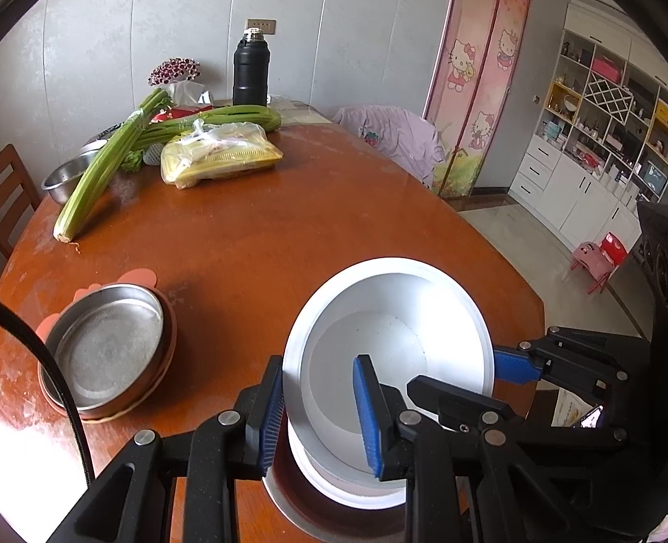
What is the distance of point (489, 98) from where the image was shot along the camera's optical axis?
1.585 metres

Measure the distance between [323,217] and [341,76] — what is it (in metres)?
1.134

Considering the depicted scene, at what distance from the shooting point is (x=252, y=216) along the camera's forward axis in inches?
15.27

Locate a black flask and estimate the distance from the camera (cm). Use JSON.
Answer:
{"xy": [251, 68], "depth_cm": 60.6}

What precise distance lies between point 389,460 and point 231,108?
0.730m

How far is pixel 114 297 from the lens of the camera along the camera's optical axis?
0.221 metres

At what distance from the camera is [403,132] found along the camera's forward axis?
4.224 ft

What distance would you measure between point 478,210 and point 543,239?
79.2 cm

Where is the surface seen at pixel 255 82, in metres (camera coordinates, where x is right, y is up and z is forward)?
(-0.210, 0.529, 0.641)

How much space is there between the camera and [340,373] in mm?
151

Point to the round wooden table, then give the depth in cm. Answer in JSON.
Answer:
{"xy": [279, 225], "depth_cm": 38.0}

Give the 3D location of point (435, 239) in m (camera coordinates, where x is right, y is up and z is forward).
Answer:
(0.155, 0.051, 0.413)

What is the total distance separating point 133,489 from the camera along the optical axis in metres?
0.039

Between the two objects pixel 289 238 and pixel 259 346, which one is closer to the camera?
pixel 259 346

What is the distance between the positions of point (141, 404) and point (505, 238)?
7.992 ft

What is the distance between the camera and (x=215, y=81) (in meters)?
0.893

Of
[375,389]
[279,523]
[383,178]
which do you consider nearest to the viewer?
[375,389]

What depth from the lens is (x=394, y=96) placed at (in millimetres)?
1335

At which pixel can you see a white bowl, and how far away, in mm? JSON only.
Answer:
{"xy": [391, 338], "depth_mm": 165}

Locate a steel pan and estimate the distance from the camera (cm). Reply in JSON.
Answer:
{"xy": [102, 346], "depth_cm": 18.8}

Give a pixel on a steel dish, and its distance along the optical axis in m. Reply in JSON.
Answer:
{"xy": [308, 518], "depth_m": 0.114}

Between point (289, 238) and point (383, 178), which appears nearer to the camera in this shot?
point (289, 238)

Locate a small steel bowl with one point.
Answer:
[63, 181]
